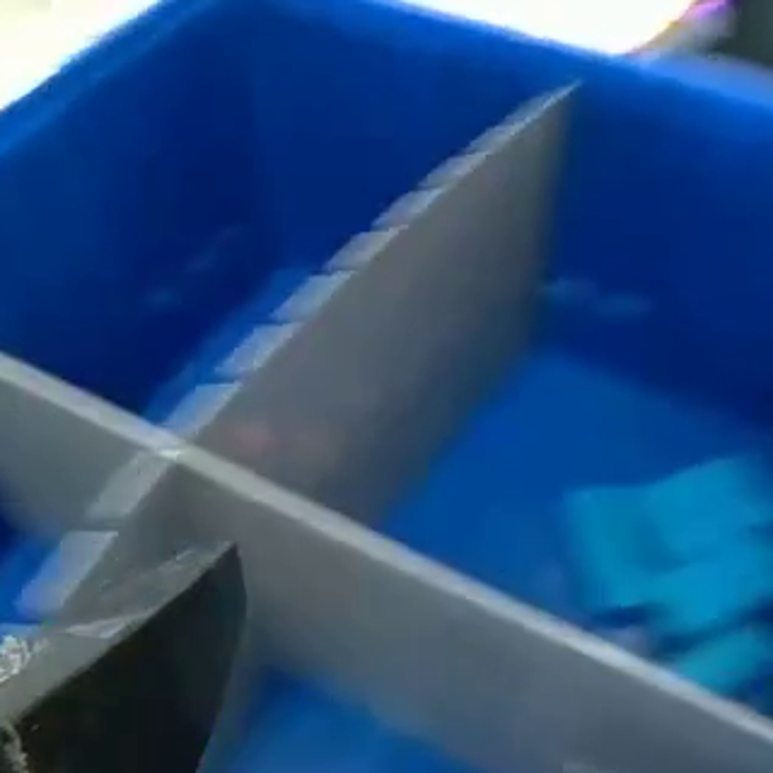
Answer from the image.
please estimate depth for the bin seen at (477, 269)
Round it. Reply in plain English.
Its depth is about 40 centimetres.

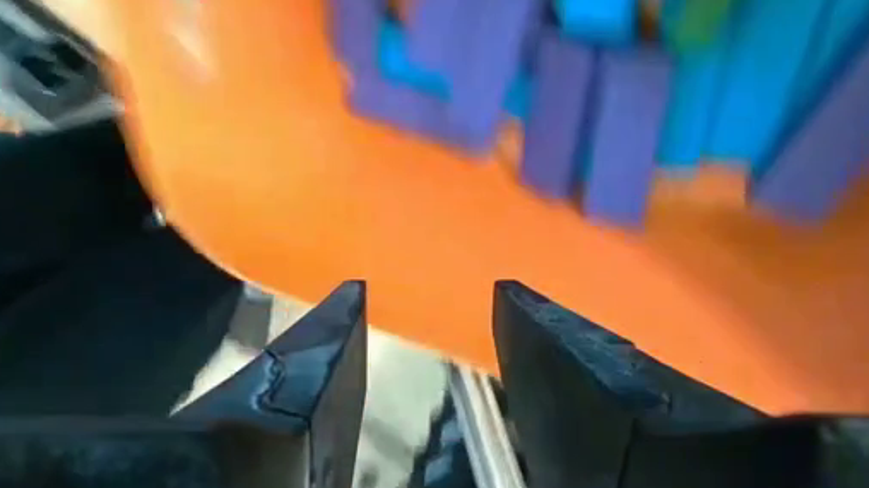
please estimate depth for the purple block seen at (859, 122)
Round it. Reply in plain English.
Its depth is about 19 centimetres.

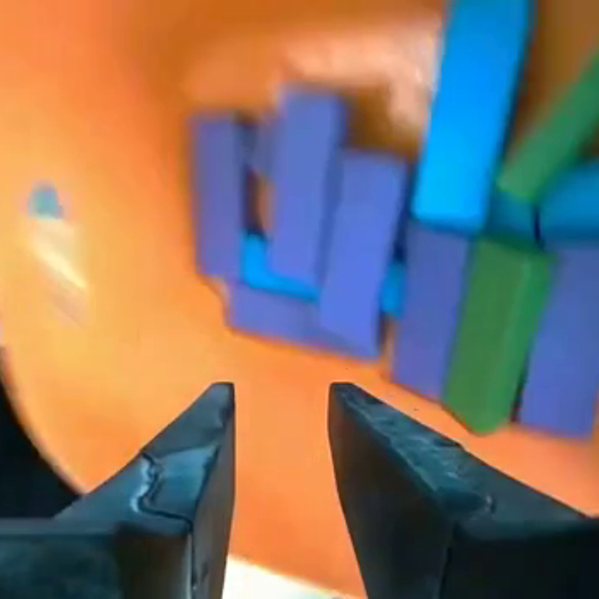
please estimate depth for the green block seen at (509, 271)
Round it. Reply in plain English.
Its depth is about 20 centimetres.

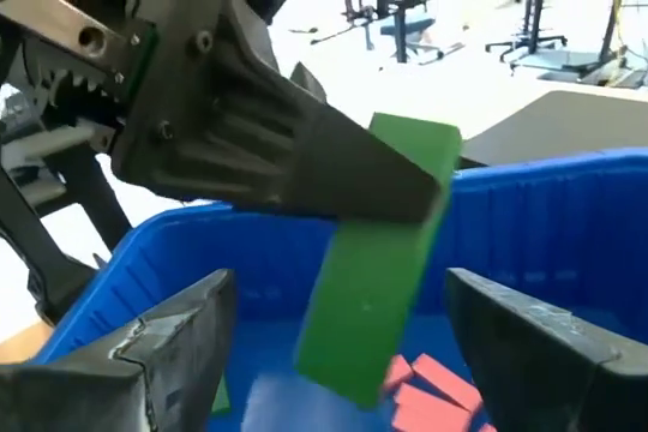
please estimate depth for the blue bin seen at (564, 226)
Round it. Reply in plain English.
Its depth is about 39 centimetres.

